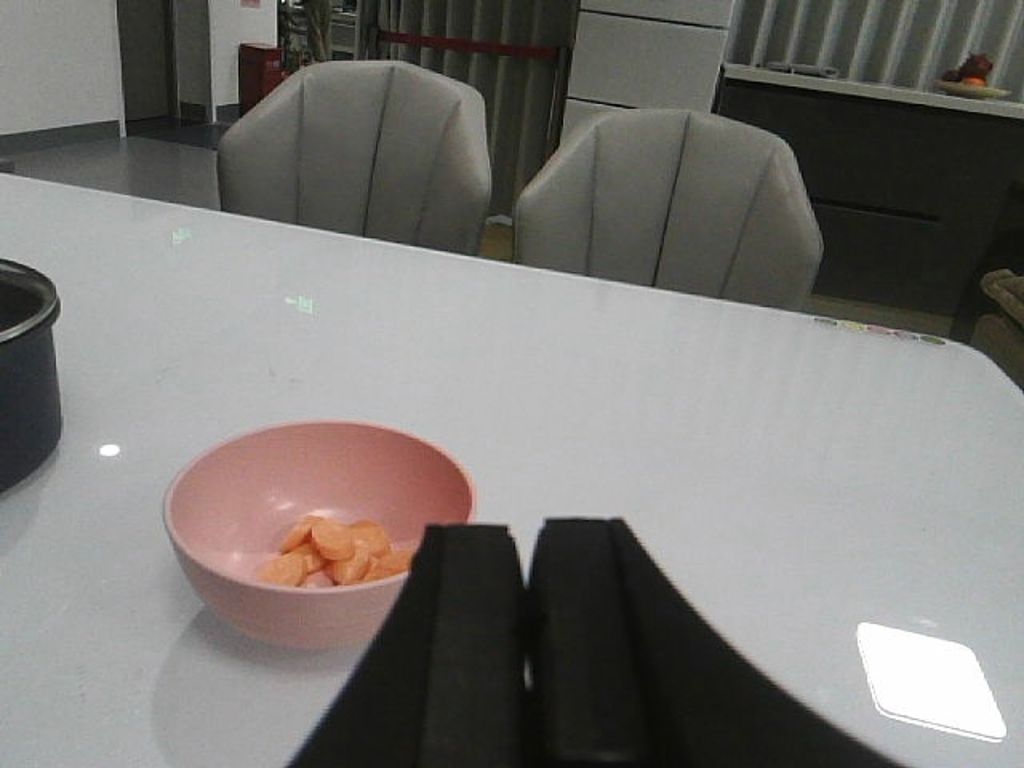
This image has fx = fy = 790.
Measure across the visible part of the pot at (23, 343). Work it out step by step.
True size ≈ 11.7 cm
Edge pixels: (31, 269), (31, 472)
Apparent size = 472 - 269 = 203 px
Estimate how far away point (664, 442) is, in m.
0.562
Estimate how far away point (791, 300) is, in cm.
118.2
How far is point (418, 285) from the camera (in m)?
0.811
